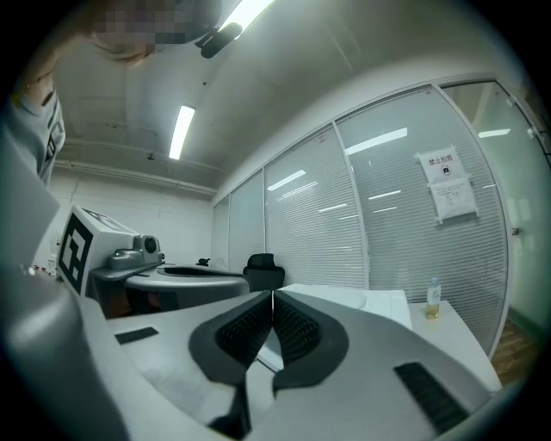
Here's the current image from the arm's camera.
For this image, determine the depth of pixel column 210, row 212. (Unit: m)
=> Around 3.20 metres.
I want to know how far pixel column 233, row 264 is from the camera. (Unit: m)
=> I'd estimate 2.06 metres.
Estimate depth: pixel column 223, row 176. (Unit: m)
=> The depth is 2.90 metres.
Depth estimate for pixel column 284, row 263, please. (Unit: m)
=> 1.30 metres.
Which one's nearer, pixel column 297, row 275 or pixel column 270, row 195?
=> Should be pixel column 297, row 275.
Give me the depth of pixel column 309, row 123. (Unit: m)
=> Pixel column 309, row 123 sits about 1.25 metres away.
